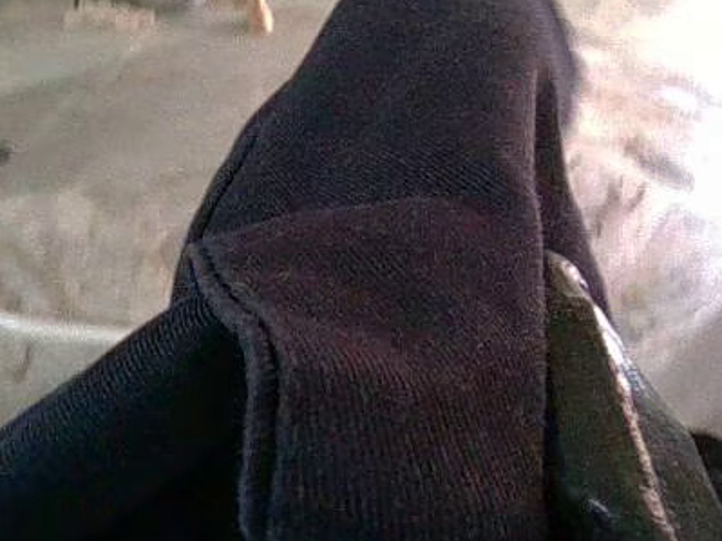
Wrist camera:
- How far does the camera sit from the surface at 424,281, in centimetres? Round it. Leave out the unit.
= 7
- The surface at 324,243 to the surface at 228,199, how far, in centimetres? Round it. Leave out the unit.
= 3
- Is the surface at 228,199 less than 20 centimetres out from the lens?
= Yep
